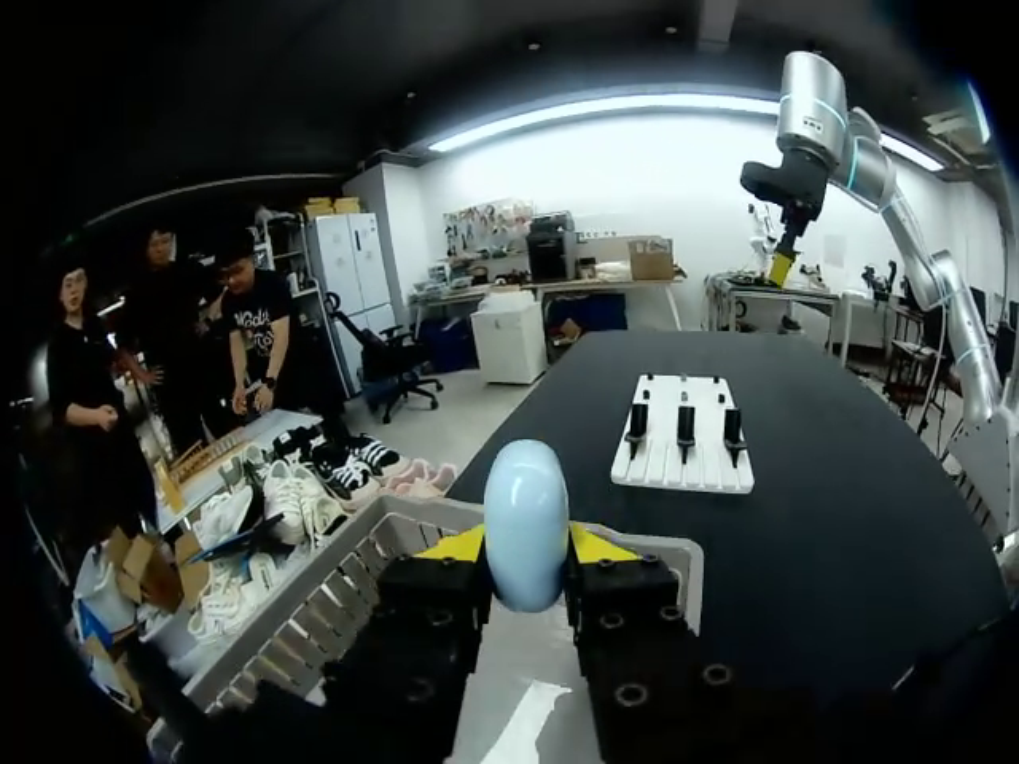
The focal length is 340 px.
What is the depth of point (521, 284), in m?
3.173
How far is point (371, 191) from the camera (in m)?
2.986
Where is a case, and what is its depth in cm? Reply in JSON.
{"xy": [526, 522], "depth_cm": 7.8}
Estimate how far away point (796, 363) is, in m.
0.566
